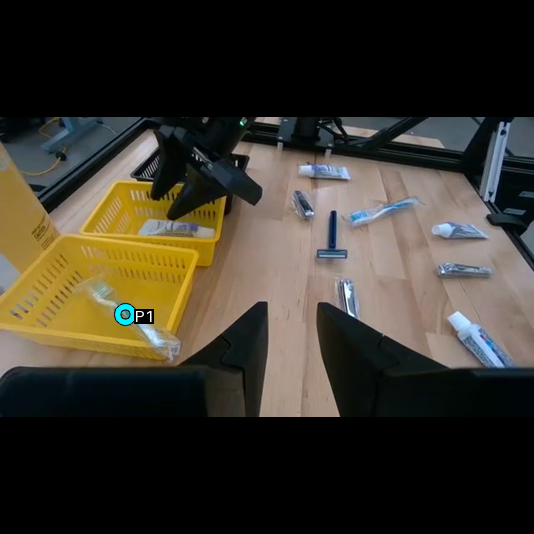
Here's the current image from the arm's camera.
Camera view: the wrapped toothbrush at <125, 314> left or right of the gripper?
Going by the photo, left.

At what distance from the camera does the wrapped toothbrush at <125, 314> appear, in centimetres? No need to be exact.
It's roughly 24 centimeters from the lens.

